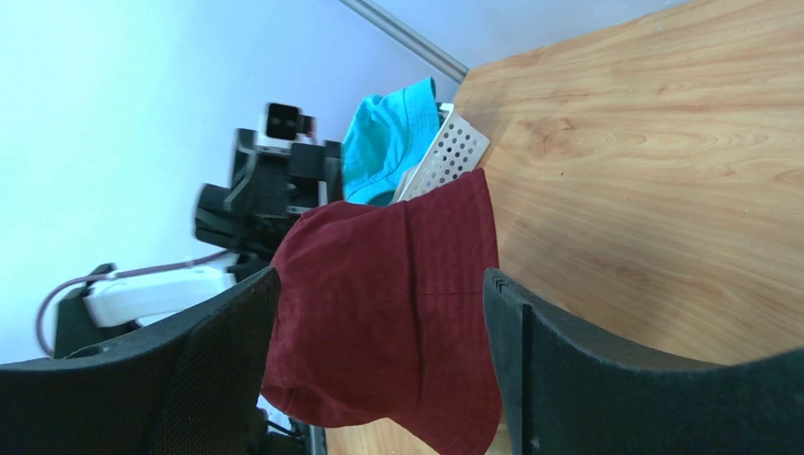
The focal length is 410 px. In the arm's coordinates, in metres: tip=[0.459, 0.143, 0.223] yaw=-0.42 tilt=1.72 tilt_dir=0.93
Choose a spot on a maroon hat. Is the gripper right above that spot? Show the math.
Maroon hat: pixel (377, 351)
Going straight down, the gripper lands at: (710, 448)
Error right in the picture ≈ -0.072 m
Error up in the picture ≈ 0.034 m
Picture right, in the arm's axes = (cos(yaw), sin(yaw)) = (cos(-0.42), sin(-0.42)) = (0.913, -0.408)
Picture up, in the arm's axes = (-sin(yaw), cos(yaw)) = (0.408, 0.913)
Move = error right × picture right + error up × picture up = -0.072 × (0.913, -0.408) + 0.034 × (0.408, 0.913) = (-0.052, 0.060) m
Target = tip + move = (0.459, 0.143) + (-0.052, 0.060) = (0.407, 0.203) m
Distance to move = √((-0.052)² + 0.060²) = 0.079 m
Lined up (within 0.02 m)? 0.079 ≥ 0.02, so no
